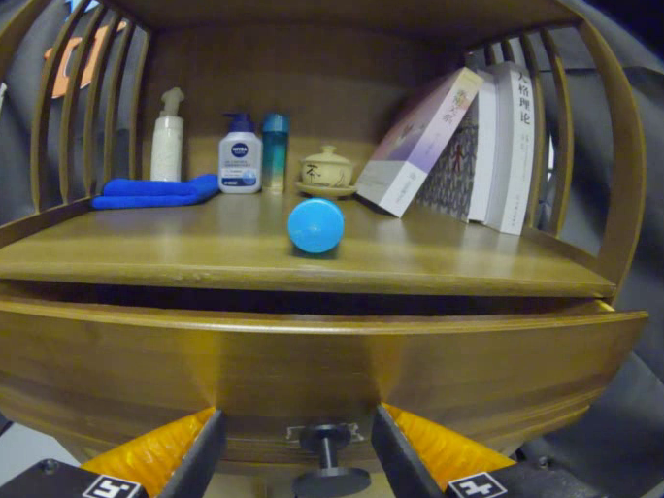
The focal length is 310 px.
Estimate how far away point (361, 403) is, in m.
0.14
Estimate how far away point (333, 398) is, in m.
0.13
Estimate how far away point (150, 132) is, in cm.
39.1
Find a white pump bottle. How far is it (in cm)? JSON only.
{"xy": [167, 137], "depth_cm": 36.0}
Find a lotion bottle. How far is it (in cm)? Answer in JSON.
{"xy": [240, 156], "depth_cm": 38.4}
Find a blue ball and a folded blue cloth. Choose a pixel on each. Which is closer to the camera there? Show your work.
Blue ball: at (315, 225), depth ≈ 16.1 cm
Folded blue cloth: at (154, 193), depth ≈ 30.8 cm
Comparison: 16.1 < 30.8
Closer: blue ball
